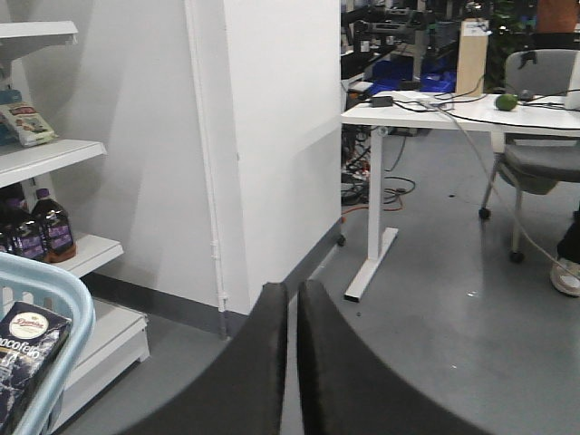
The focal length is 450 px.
[INFO] point (391, 261) distance to camera (m): 2.11
[INFO] point (236, 288) distance to camera (m): 1.54
[INFO] point (94, 115) distance to camera (m): 1.51
[INFO] point (20, 271) distance to camera (m): 0.37
[INFO] point (359, 120) distance to camera (m): 1.59
